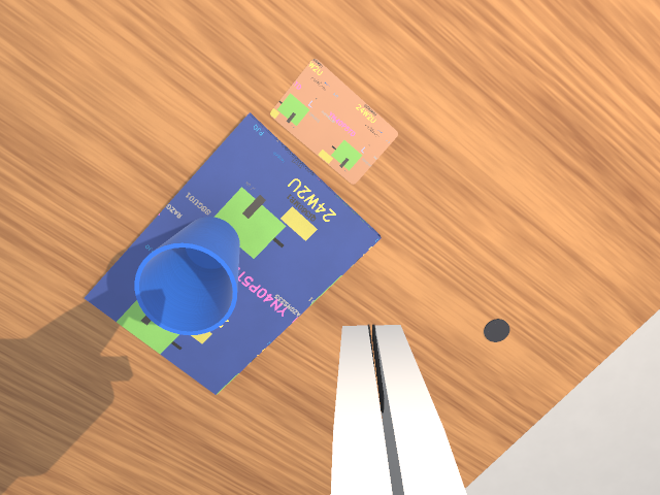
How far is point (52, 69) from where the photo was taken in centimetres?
37.8

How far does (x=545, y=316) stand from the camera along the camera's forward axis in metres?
0.462

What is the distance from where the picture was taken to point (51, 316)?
44.8 cm

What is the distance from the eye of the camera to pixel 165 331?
0.445 meters

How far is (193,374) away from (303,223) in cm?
17.3

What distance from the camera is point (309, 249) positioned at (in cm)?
42.3

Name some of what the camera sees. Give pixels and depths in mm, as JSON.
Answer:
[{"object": "book", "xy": [275, 252], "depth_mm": 423}, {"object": "card", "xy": [333, 122], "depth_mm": 396}, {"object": "cup", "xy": [191, 278], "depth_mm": 401}, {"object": "coin", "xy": [496, 330], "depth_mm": 464}]

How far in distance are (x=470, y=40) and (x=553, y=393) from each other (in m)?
0.329

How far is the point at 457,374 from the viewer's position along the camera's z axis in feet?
1.579

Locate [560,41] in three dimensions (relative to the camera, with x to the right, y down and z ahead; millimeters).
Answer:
(169, -151, 382)

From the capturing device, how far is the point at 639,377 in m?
1.285

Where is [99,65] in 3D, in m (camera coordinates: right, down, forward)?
(-0.168, -0.132, 0.378)

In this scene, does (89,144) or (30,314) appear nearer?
(89,144)

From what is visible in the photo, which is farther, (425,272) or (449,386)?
(449,386)

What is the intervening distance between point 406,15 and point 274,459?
1.355ft

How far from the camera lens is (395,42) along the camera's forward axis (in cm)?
37.9

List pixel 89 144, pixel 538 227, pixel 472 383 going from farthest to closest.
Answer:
pixel 472 383 → pixel 538 227 → pixel 89 144

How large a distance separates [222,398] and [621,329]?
0.370 m
